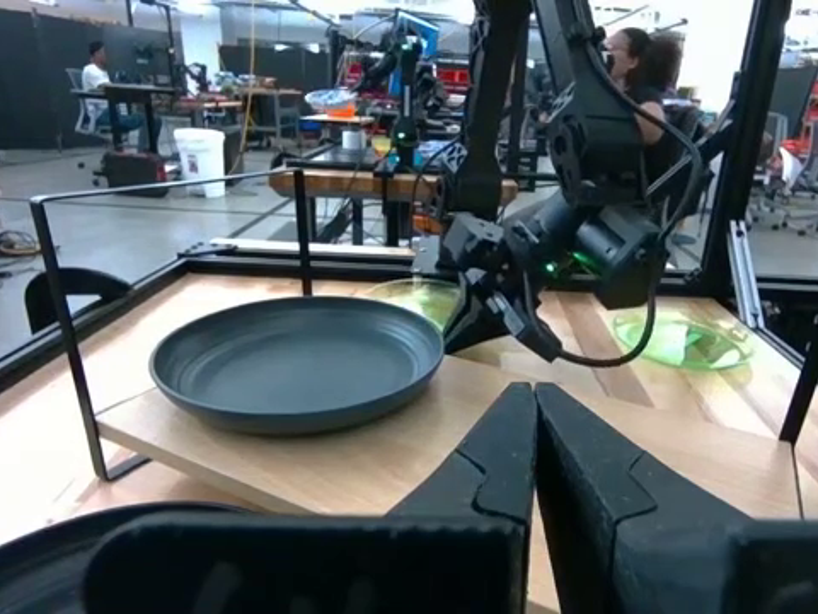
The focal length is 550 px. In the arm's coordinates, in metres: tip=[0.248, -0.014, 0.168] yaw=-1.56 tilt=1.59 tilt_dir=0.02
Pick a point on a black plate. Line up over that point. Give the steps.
Black plate: pixel (300, 365)
Spot straight below the gripper: below the picture
Offset right in the picture ~ -0.151 m
Offset up in the picture ~ 0.291 m
Picture right, in the arm's axes = (cos(yaw), sin(yaw)) = (cos(-1.56), sin(-1.56)) = (0.011, -1.000)
Picture up, in the arm's axes = (-sin(yaw), cos(yaw)) = (1.000, 0.011)
Move = offset right * picture right + offset up * picture up = -0.151 * (0.011, -1.000) + 0.291 * (1.000, 0.011) = (0.289, 0.154) m
Target = tip + move = (0.248, -0.014) + (0.289, 0.154) = (0.537, 0.140) m
Length of the move = sqrt(0.289**2 + 0.154**2) = 0.327 m
Lined up already (within 0.02 m)? 0.327 >= 0.02, so no
